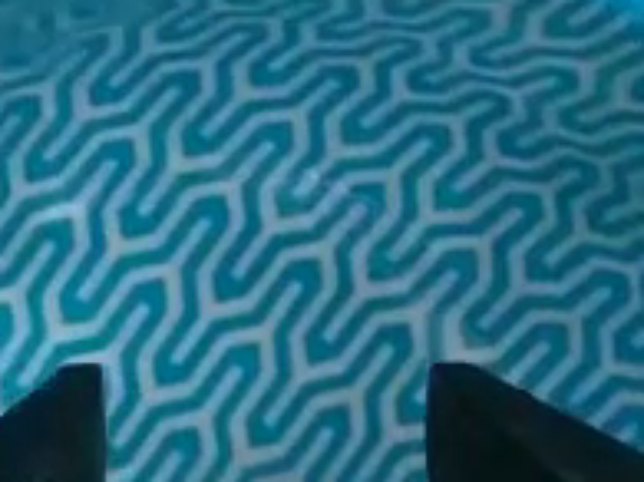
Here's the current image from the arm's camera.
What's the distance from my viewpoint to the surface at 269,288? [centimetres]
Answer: About 14 cm.
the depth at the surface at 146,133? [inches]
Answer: About 5 in.
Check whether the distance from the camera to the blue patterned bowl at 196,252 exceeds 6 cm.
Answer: Yes.
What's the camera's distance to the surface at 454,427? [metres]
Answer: About 0.10 m.
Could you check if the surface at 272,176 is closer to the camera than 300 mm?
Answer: Yes.
